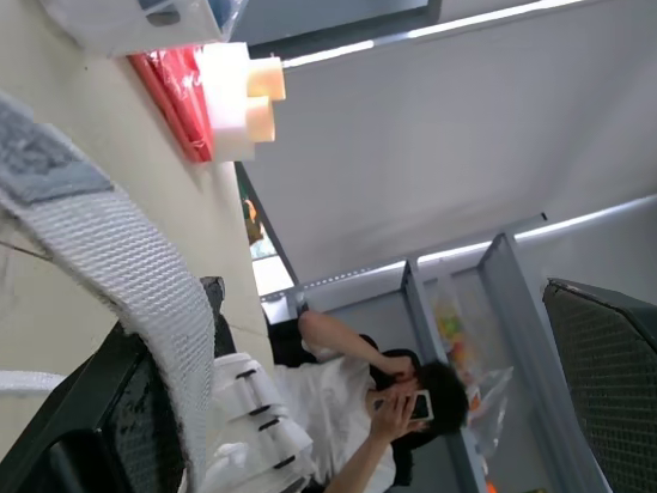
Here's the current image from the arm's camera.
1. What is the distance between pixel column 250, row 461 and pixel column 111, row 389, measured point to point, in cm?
29.0 centimeters
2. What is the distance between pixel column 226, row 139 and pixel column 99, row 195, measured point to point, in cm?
56.9 centimeters
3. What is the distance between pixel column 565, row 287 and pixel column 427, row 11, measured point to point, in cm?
109.6 centimeters
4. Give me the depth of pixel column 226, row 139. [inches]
24.1 inches
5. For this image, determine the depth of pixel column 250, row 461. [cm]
32.0 centimeters
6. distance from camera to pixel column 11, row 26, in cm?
25.1 centimeters
